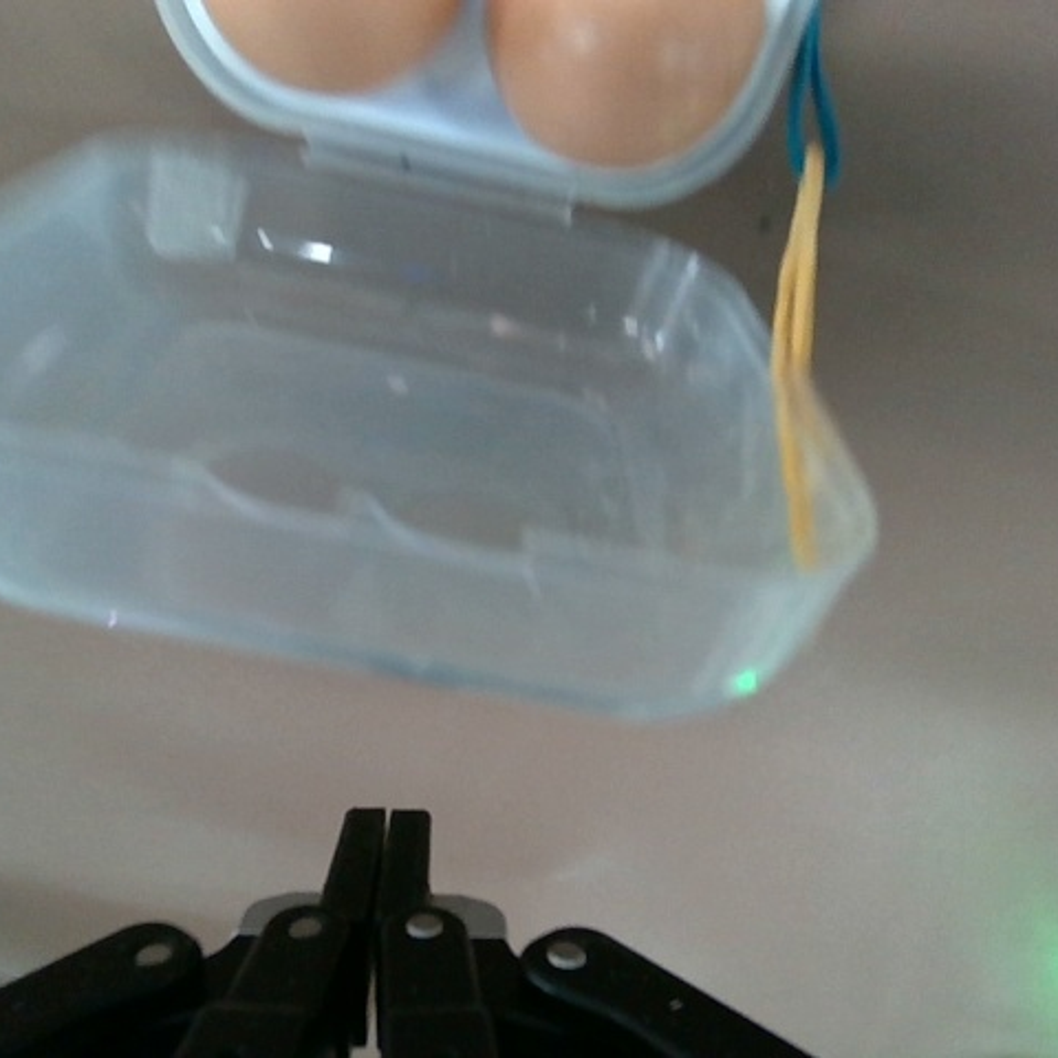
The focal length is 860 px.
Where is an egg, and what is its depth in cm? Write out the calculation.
Pixel: (618, 82)
Opposite edges: (499, 83), (743, 83)
Size in the image = 743 − 499 = 244 px
True size ≈ 3.8 cm
Depth = focal length × true size ÷ size in the image = 860 × 3.8 ÷ 244 = 13.4 cm
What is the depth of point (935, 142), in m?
0.170
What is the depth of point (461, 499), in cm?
22.7
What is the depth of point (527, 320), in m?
0.196
